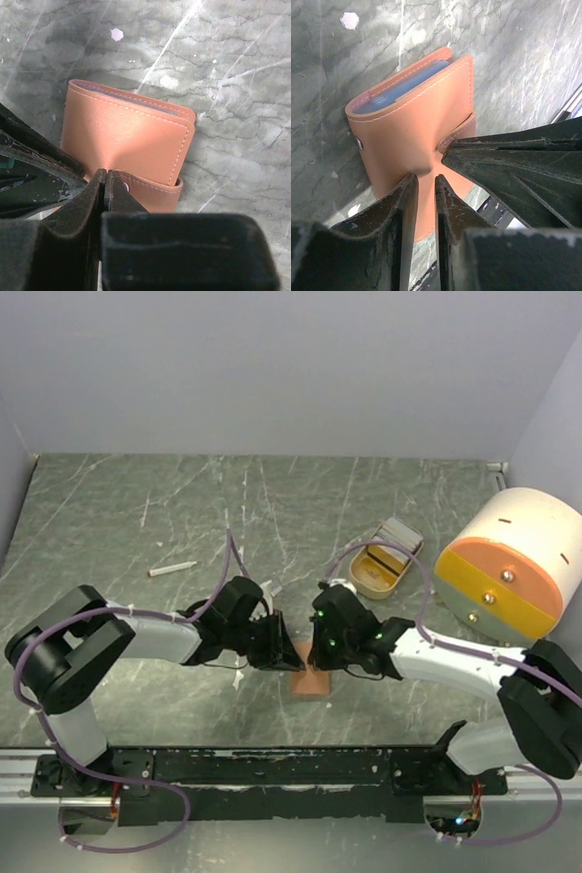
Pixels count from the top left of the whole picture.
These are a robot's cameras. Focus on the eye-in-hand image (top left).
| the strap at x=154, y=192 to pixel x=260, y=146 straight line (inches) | 2.5 |
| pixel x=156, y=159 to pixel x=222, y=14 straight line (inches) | 3.2 |
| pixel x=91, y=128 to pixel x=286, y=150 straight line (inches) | 4.2 |
